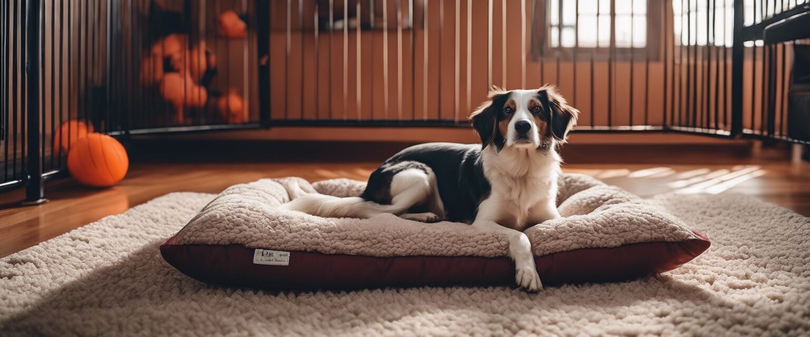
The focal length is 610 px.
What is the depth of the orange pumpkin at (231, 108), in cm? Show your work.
Edge pixels: (232, 88), (232, 123)
True size ≈ 26.9 cm
Size in pixels = 123 − 88 = 35 px
Depth = focal length × true size / size in pixels = 610 × 26.9 / 35 = 468.8 cm
